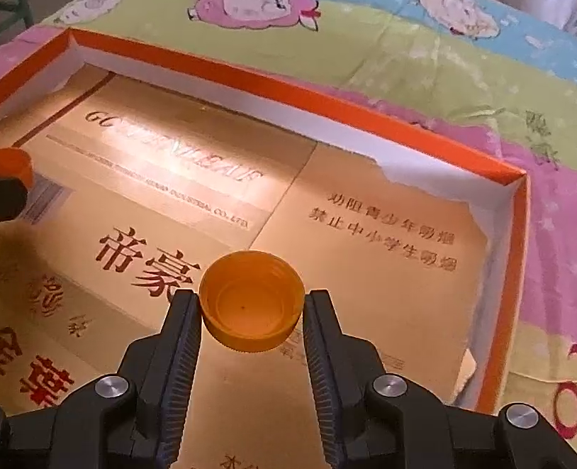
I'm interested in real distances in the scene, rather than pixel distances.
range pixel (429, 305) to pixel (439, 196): 64 mm.
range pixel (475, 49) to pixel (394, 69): 100 mm.
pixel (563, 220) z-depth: 224 mm.
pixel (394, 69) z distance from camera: 291 mm.
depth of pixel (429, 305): 182 mm.
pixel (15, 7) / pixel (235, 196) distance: 1650 mm.
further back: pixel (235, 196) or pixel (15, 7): Pixel (15, 7).
